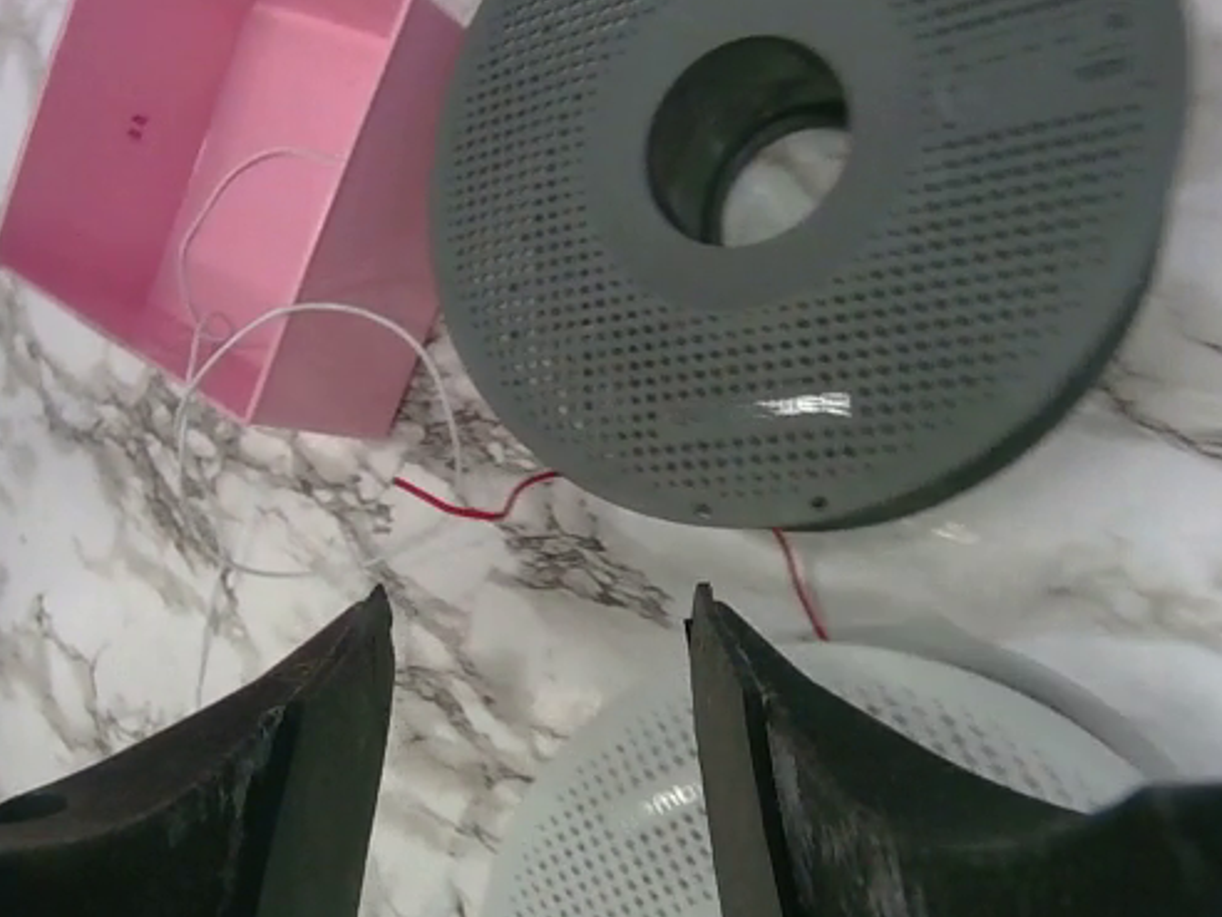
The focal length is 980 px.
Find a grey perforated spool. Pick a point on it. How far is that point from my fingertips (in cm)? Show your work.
Where the fingertips would meet: at (540, 621), depth ~ 14.9 cm
Grey perforated spool: at (830, 374), depth ~ 23.5 cm
Ahead = object depth - fingertip depth = 23.5 - 14.9 = 8.6 cm
Right of the fingertips ~ 6.6 cm
Down from the fingertips ~ -4.8 cm
Straight-line distance = sqrt(ahead**2 + right**2 + down**2) = sqrt(8.6**2 + 6.6**2 + (-4.8)**2) = 11.9 cm
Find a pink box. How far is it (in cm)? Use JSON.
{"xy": [212, 50], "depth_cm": 42.3}
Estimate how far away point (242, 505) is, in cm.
42.0
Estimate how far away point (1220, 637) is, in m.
0.251
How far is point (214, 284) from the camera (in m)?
0.430
